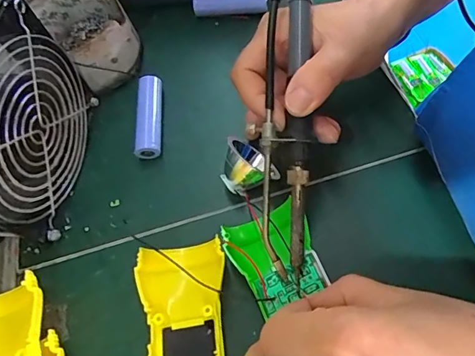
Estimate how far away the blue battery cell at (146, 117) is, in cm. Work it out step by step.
Edge pixels: (149, 74), (147, 160)
Actual size ≈ 6.6 cm
Size in the image = √((149 − 147)² + (160 − 74)²) = 86 px
Focal length ≈ 420 px
Distance from the camera = focal length × actual size / size in the image = 420 × 6.6 / 86 = 32.2 cm
